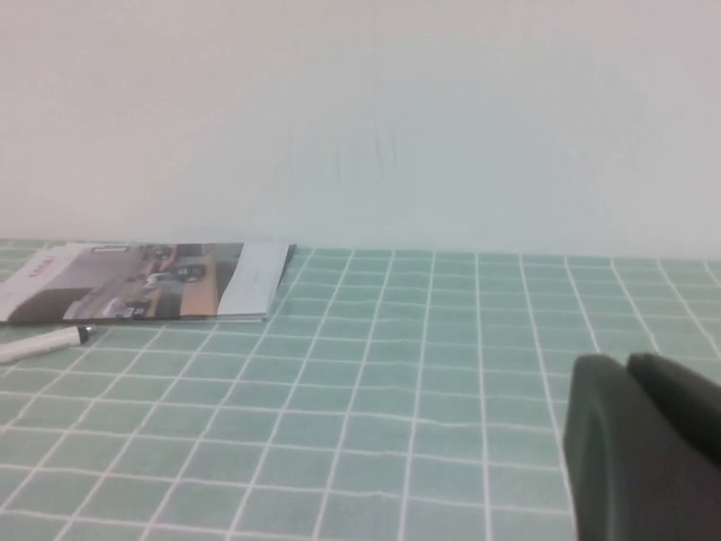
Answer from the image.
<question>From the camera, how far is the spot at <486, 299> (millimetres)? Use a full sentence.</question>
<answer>The distance between the lens and the spot at <486, 299> is 659 mm.</answer>
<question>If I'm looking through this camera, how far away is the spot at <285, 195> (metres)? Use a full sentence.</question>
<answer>The distance from the camera to the spot at <285, 195> is 0.78 m.</answer>
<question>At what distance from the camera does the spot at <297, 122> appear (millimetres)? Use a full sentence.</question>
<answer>Measured from the camera, the spot at <297, 122> is 735 mm away.</answer>
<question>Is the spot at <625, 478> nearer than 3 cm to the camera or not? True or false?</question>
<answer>false</answer>
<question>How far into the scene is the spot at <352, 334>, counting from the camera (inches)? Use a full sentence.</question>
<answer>Relative to the camera, the spot at <352, 334> sits at a depth of 24 in.</answer>
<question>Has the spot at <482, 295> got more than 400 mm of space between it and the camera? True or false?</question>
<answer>true</answer>
